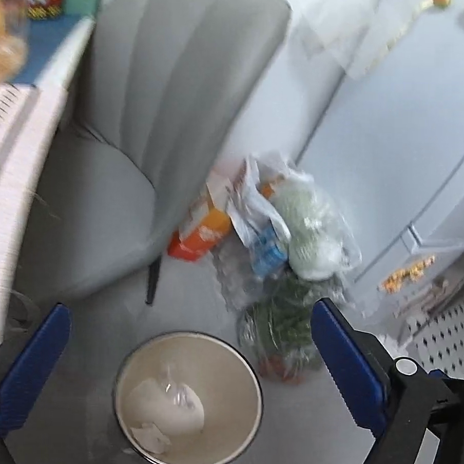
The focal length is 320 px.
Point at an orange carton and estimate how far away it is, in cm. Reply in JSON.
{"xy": [207, 224], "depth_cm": 98.6}
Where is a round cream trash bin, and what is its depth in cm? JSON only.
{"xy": [218, 377], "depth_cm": 55.9}
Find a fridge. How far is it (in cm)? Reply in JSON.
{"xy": [424, 147], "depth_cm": 58.0}
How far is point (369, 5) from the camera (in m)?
0.628
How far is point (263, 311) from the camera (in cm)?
89.0
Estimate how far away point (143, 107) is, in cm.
67.2
